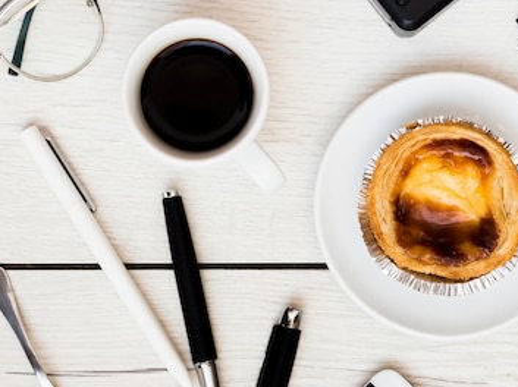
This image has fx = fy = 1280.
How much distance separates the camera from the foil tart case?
575 millimetres
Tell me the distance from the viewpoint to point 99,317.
597 millimetres
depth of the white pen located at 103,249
587 millimetres
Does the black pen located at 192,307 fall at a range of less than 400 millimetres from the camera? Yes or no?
no
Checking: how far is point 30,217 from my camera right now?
591 millimetres
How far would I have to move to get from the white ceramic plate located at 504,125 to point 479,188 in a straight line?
40 millimetres
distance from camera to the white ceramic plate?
586 millimetres
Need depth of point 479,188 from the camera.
565 millimetres
